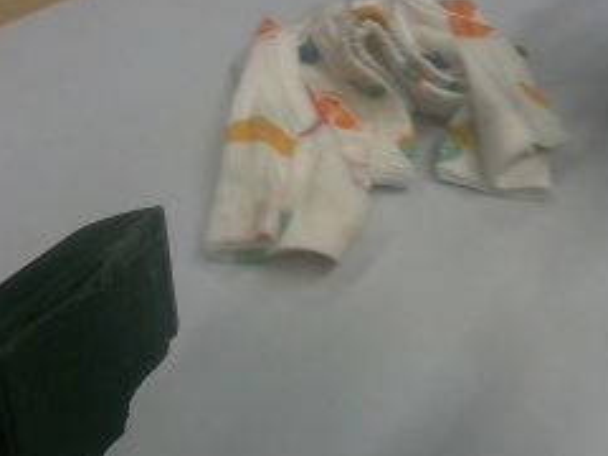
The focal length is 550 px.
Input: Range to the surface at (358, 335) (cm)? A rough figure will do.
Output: 20 centimetres, roughly.
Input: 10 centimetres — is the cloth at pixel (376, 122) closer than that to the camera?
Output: nope
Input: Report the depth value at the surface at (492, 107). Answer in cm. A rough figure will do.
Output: Depth: 23 centimetres.
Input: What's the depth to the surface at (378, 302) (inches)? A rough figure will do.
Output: Depth: 8 inches.
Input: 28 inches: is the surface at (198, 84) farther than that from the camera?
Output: nope
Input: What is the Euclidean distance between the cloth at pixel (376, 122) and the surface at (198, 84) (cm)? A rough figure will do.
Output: About 10 centimetres.
